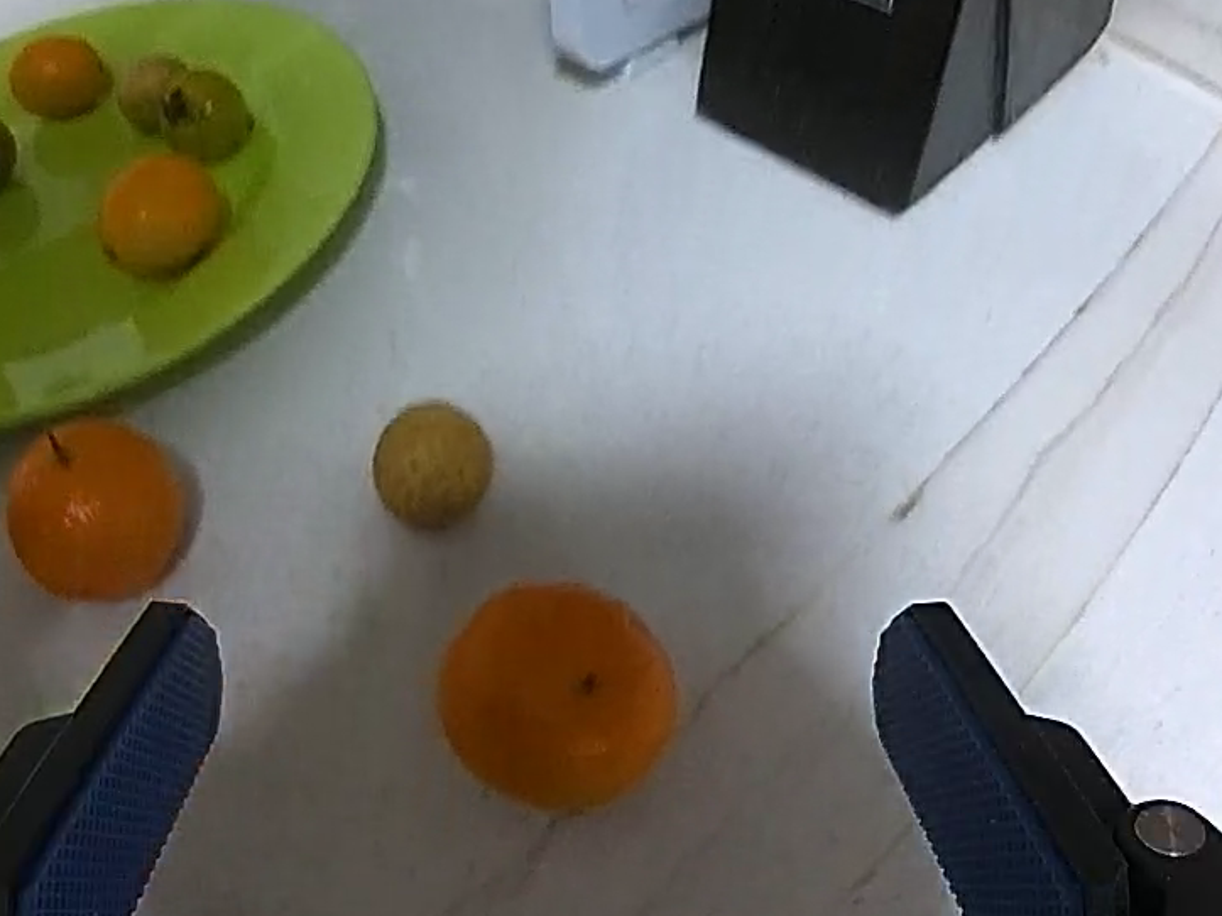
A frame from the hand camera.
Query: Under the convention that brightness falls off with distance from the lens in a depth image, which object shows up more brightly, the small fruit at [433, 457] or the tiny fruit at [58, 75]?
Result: the small fruit
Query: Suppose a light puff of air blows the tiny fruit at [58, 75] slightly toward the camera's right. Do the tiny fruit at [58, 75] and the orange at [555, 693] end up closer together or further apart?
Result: closer together
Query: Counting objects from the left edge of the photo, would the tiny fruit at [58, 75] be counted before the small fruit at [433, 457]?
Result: yes
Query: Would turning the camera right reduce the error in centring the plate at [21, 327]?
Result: no
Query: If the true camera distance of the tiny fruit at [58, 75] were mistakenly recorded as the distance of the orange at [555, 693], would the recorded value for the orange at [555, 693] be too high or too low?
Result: too high
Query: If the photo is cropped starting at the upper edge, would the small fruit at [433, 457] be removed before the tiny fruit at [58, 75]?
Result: no
